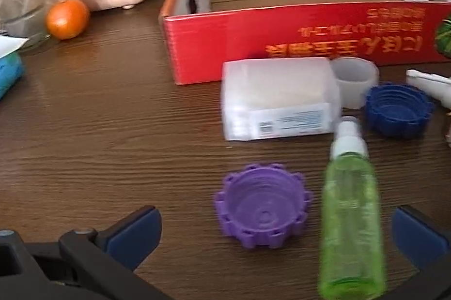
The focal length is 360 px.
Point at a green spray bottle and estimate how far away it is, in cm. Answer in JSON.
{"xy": [350, 223], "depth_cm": 18.0}
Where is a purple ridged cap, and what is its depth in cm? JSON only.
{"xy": [263, 211], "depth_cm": 20.8}
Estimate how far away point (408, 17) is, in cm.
31.6
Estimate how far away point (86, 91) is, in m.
0.340
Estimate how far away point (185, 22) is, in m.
0.292
